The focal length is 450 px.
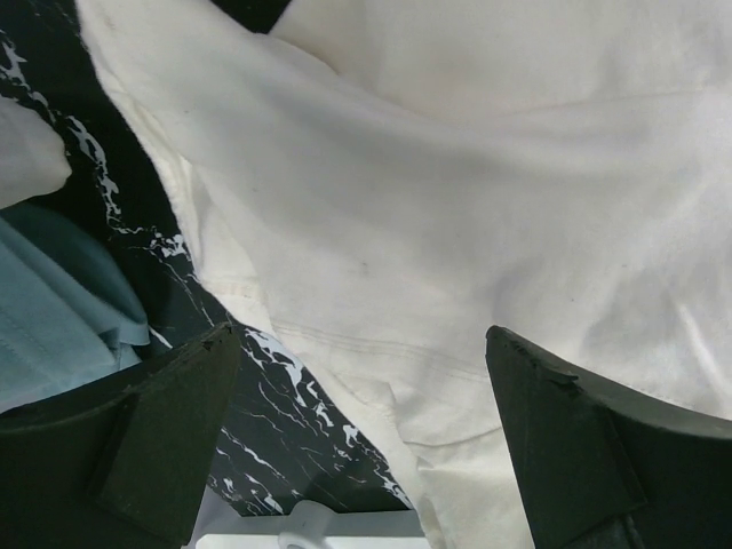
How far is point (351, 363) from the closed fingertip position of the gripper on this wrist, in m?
0.058

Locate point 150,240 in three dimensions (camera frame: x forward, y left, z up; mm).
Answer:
(251, 123, 21)

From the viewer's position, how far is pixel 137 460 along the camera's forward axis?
0.273 feet

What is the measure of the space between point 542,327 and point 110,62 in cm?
16.5

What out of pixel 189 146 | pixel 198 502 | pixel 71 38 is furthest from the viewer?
pixel 71 38

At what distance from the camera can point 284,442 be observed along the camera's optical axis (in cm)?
30.2

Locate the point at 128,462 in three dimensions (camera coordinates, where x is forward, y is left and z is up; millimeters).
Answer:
(80, 43, -33)

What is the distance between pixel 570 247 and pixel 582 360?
0.044m

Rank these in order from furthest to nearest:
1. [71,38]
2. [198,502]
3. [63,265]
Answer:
[63,265] → [71,38] → [198,502]

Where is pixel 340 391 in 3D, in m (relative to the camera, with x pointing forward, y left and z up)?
(0.226, 0.014, -0.057)

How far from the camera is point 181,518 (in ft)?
0.341

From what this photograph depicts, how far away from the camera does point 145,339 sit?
0.976 feet

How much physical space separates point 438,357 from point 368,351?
0.031 meters

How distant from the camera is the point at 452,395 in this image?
0.190 m

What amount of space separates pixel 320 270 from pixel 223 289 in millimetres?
67

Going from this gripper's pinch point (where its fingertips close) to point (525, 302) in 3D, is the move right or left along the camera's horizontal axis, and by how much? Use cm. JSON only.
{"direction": "right", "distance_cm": 5.8}

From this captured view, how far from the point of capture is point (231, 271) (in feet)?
0.698

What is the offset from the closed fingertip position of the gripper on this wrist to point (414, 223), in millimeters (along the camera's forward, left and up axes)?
(7, -18, 39)

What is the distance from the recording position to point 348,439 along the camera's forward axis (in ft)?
0.871

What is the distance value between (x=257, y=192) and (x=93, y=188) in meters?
0.142

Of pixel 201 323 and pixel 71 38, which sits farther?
pixel 201 323

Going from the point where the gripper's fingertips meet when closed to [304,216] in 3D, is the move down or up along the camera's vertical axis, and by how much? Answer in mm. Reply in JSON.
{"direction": "up", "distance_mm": 43}

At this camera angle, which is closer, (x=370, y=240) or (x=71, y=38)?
(x=370, y=240)

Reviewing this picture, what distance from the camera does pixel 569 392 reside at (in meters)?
0.092

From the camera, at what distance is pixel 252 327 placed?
0.819 ft

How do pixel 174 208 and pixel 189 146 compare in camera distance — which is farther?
pixel 174 208

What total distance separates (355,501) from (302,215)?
221mm
